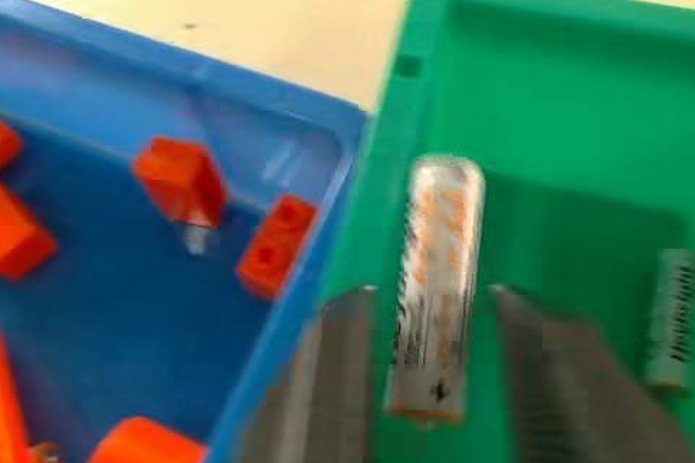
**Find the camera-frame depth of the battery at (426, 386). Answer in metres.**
0.11

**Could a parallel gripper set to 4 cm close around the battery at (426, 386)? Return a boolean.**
True

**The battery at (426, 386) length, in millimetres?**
56

